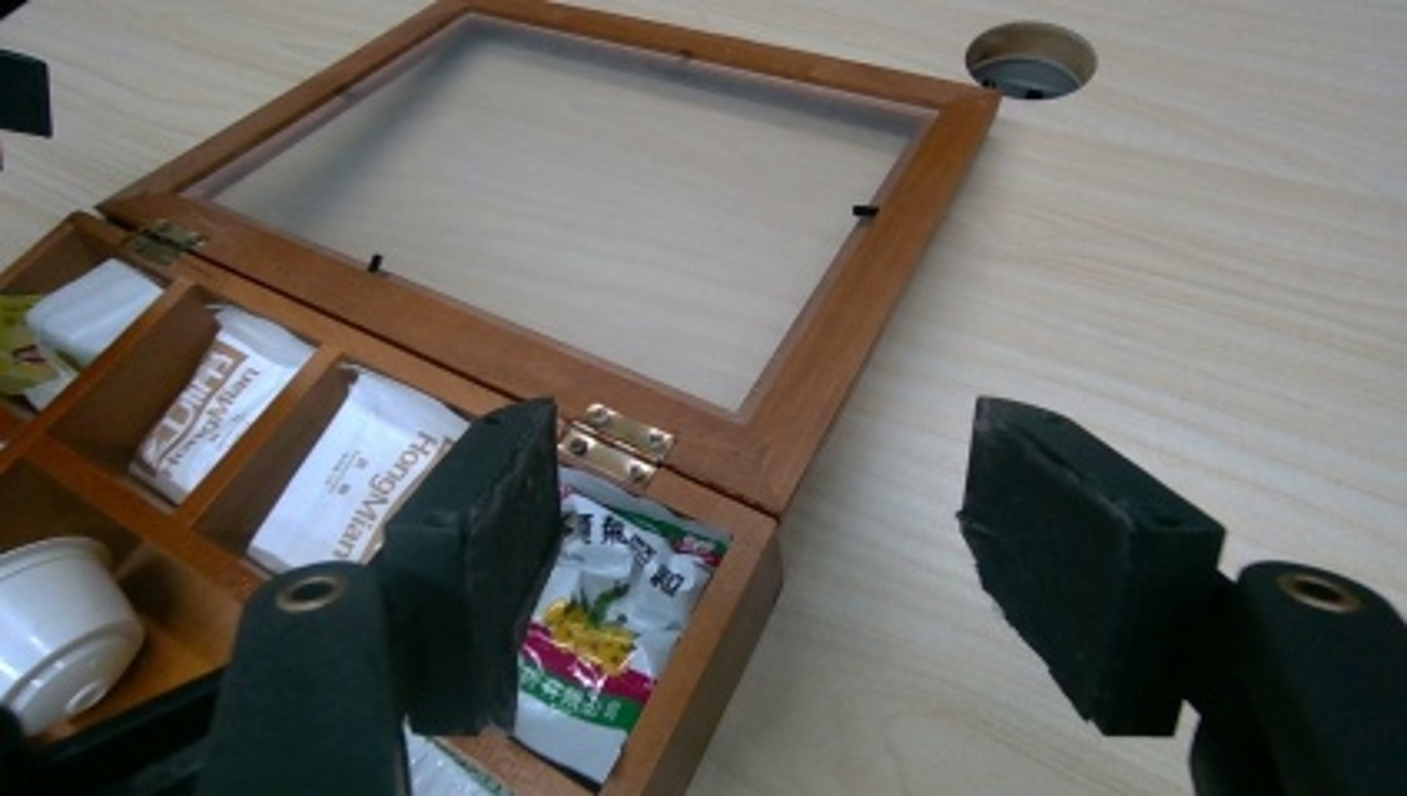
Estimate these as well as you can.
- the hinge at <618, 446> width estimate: 1.5 centimetres
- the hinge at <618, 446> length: 2.4 centimetres
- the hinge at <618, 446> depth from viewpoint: 16.9 centimetres
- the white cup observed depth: 18.3 centimetres
